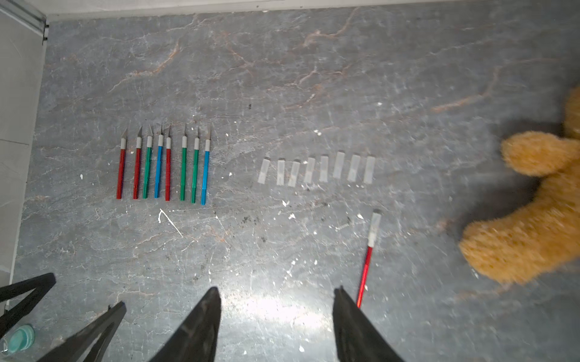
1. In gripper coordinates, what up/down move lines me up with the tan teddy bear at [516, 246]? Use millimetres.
Down 81 millimetres.
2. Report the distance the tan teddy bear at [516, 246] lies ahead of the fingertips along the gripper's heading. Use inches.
4.7 inches.
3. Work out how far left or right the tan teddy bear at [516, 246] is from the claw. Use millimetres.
Right 275 millimetres.
